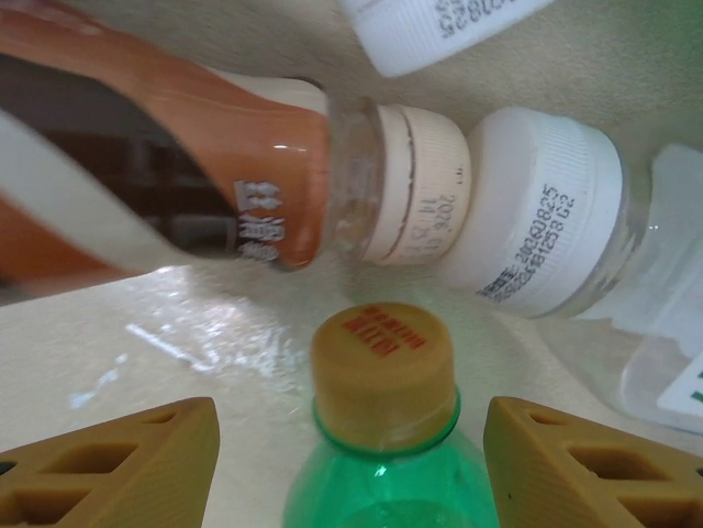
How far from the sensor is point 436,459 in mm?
87

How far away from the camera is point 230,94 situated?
0.210 ft

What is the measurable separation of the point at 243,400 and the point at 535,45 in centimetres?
12.1

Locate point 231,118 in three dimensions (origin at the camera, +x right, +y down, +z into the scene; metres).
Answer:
(-0.017, -0.021, 0.063)

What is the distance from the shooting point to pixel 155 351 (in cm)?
12.1

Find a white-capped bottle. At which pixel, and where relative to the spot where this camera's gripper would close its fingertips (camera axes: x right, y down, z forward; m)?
(538,226), offset (0.030, -0.040, -0.024)

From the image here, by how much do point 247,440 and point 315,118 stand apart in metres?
0.109

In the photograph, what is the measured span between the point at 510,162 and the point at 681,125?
0.061m

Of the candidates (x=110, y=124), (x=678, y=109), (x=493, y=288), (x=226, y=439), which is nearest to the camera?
(x=110, y=124)

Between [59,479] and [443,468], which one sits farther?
[443,468]

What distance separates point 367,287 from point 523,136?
0.059 metres

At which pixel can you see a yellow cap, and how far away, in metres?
(385,369), 0.079 metres

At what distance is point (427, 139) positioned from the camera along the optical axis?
73 millimetres

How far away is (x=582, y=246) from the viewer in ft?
0.233

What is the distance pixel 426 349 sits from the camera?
83mm

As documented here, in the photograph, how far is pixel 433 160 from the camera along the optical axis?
0.241 ft

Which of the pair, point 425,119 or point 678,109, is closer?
point 425,119

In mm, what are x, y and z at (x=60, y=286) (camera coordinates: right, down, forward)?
(-44, 4, 65)

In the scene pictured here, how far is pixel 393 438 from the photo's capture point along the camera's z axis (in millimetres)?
80
